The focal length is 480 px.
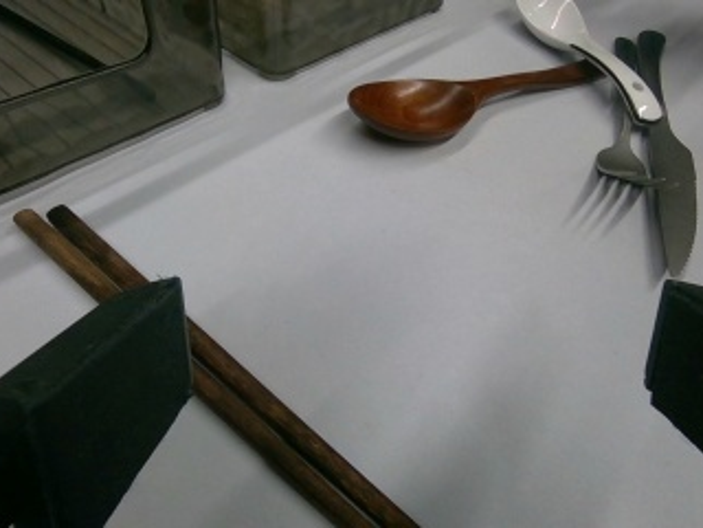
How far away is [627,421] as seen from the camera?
13.8 centimetres

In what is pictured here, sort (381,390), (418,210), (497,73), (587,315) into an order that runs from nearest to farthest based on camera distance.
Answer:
(381,390) < (587,315) < (418,210) < (497,73)

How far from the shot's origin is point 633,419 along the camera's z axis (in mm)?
139

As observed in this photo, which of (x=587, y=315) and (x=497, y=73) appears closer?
(x=587, y=315)

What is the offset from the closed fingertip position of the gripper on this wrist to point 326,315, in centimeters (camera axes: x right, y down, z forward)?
(-2.3, 0.9, 4.0)

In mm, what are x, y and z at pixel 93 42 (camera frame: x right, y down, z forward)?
(-124, -107, 235)

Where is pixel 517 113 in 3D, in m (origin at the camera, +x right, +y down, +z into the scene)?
(0.084, -0.076, 0.237)

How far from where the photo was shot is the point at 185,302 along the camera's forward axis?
5.97 inches

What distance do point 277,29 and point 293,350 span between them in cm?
15.2

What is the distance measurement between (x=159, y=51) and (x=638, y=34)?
29.7 centimetres

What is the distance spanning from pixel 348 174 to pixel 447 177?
42 mm

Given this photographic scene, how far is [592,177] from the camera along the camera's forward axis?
0.690ft

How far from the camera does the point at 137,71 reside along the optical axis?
0.585 feet

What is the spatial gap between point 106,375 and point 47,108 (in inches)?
5.34

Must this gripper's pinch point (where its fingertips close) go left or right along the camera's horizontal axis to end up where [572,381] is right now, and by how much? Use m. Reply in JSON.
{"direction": "right", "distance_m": 0.053}

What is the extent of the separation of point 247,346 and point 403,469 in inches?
2.24

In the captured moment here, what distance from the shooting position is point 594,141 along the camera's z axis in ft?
0.749

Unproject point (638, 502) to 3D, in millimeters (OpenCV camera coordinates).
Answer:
(77, 64, 124)

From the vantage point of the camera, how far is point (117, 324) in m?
0.071

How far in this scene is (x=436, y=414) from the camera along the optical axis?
13.5cm

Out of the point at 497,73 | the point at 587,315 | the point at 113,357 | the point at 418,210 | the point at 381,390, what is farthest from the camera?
the point at 497,73

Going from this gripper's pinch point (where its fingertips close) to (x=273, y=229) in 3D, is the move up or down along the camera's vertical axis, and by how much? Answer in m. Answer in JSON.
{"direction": "up", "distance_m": 0.020}

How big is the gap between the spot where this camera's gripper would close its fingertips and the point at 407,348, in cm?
3.9

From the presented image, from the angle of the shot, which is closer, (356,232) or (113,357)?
(113,357)

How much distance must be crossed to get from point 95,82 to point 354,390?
0.452ft

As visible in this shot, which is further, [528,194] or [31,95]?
[528,194]

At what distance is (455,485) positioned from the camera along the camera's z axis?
0.404ft
